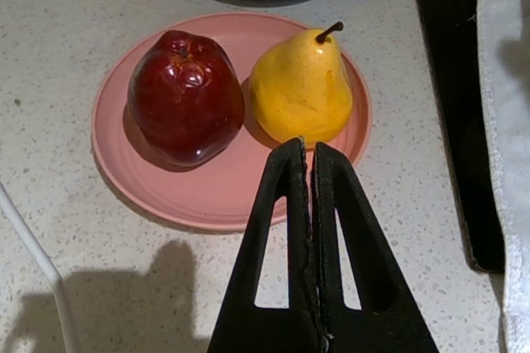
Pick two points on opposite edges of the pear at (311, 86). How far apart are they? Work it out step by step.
Physical size ≈ 6.8 cm
Opposite edges: (249, 96), (348, 81)
Apparent size = sqrt((348 - 249)^2 + (96 - 81)^2) = 100 px
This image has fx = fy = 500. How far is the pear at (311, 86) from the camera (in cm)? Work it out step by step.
Depth = focal length * physical size / apparent size = 500 * 6.8 / 100 = 34.0 cm
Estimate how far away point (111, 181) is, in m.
0.365
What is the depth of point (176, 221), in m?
0.327
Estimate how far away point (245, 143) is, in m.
0.372
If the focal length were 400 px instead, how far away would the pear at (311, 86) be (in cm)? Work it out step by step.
Depth = focal length * physical size / apparent size = 400 * 6.8 / 100 = 27.2 cm
